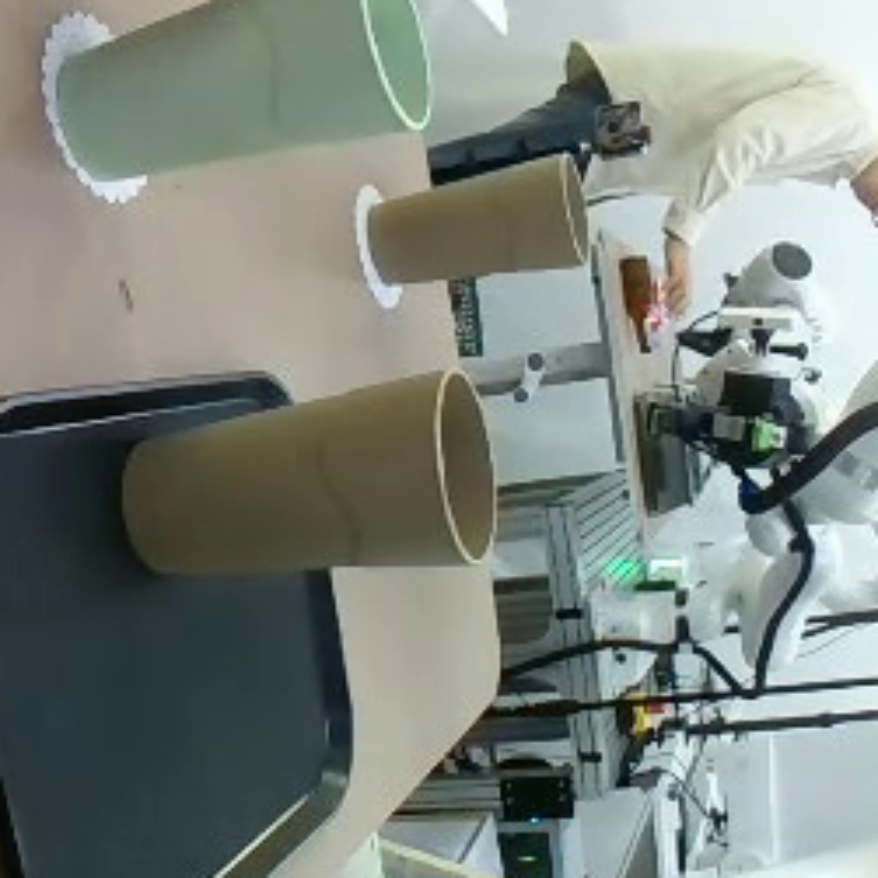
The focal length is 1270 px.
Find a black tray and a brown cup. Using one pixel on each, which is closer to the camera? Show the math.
Black tray: at (159, 711), depth ~ 59.4 cm
Brown cup: at (369, 477), depth ~ 52.0 cm
Depths: 52.0 < 59.4
Closer to the camera: brown cup
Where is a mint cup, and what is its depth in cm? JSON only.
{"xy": [299, 57], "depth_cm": 50.0}
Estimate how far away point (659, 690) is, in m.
2.679
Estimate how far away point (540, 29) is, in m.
3.220
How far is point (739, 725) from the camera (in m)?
2.739
